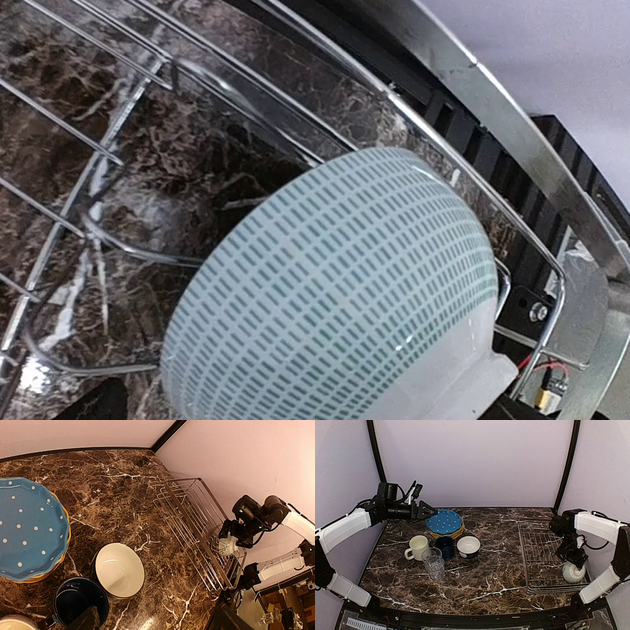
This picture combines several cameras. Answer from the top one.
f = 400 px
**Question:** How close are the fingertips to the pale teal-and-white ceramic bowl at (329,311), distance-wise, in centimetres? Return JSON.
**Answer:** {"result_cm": 3.5}

